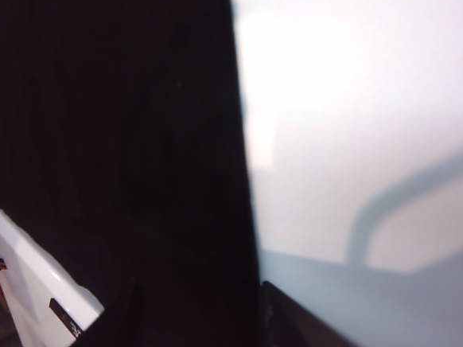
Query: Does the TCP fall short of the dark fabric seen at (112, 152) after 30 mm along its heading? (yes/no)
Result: yes
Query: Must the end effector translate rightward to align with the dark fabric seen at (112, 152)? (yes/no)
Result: no
